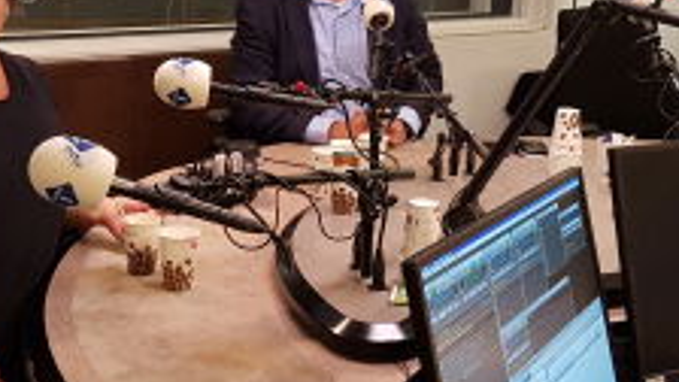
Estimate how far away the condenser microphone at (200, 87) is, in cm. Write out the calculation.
Opposite edges: (157, 98), (322, 98)
True span parallel to the image plane ≈ 26.9 cm
Span in pixels = 322 − 157 = 165 px
Focal length ≈ 1130 px
Depth = focal length × true span ÷ span in pixels = 1130 × 26.9 ÷ 165 = 184.2 cm
